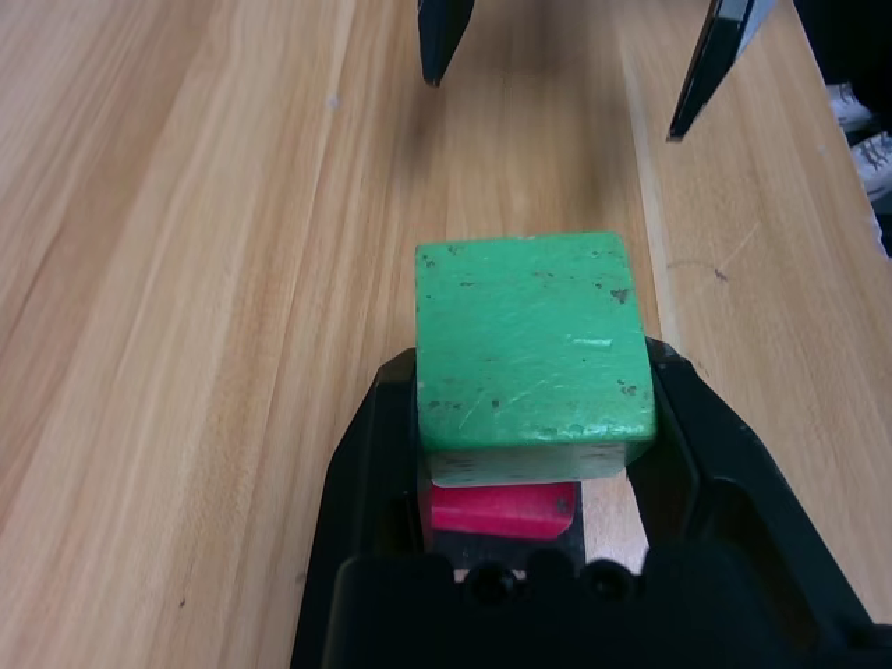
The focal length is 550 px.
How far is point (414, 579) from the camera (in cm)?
6.2
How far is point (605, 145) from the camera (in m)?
0.24
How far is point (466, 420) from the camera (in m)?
0.10
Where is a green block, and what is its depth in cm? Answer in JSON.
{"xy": [537, 386], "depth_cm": 10.0}
